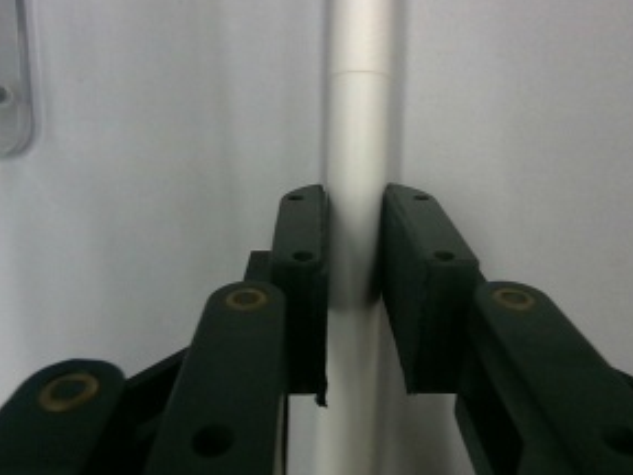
The distance from the camera to the white pen at (359, 115) comes out to 10 centimeters.
The distance from the camera to pixel (434, 7) comes out to 11 centimeters.
The distance from the camera to pixel (420, 245) comes out to 8 centimeters.
